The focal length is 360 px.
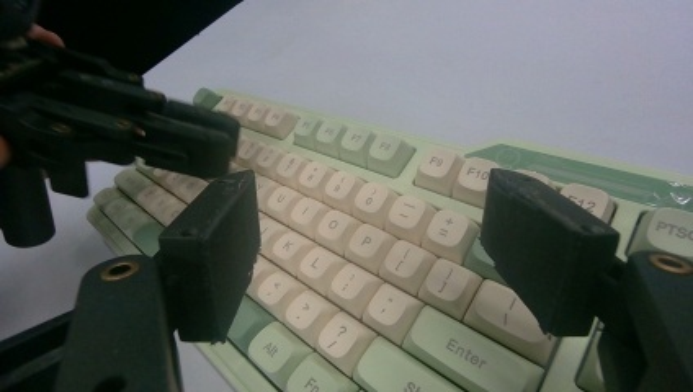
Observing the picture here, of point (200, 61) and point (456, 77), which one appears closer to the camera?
point (456, 77)

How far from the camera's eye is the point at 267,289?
0.153m

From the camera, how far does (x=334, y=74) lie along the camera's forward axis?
31.0cm

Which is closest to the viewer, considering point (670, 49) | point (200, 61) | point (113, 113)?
point (113, 113)

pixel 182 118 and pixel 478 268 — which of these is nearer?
pixel 478 268

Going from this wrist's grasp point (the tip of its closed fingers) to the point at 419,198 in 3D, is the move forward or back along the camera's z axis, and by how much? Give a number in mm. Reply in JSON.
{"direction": "forward", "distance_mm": 38}

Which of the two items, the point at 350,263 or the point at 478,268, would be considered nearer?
the point at 478,268

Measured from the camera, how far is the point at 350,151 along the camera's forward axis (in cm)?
18.3

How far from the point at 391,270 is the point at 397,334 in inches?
0.97

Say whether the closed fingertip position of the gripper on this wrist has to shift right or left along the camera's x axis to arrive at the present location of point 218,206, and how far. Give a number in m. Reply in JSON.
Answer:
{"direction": "left", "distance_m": 0.038}

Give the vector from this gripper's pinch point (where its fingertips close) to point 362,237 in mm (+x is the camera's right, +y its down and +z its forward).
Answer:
(-2, 11, 40)

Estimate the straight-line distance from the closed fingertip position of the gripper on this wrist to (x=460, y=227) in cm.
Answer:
4.3

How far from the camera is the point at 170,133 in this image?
0.169 m

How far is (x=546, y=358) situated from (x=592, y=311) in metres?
0.046

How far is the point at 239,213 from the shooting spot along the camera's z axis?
0.287ft

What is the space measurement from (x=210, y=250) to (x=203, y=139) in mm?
115

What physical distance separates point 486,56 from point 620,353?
0.239 metres

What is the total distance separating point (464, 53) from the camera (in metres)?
0.268

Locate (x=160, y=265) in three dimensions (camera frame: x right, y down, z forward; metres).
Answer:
(-0.037, 0.014, 0.071)

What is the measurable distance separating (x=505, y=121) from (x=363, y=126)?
88mm

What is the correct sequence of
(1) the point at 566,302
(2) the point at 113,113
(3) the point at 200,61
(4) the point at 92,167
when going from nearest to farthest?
(1) the point at 566,302
(2) the point at 113,113
(4) the point at 92,167
(3) the point at 200,61

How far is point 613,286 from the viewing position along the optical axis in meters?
0.066

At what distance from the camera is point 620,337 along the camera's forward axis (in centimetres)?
6.4

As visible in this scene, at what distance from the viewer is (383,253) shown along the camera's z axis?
146 mm

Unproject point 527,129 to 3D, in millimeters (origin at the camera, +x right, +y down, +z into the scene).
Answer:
(103, -38, 202)

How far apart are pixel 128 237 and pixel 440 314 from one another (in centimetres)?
18.8

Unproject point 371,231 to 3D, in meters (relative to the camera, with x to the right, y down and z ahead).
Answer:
(0.011, 0.015, 0.153)
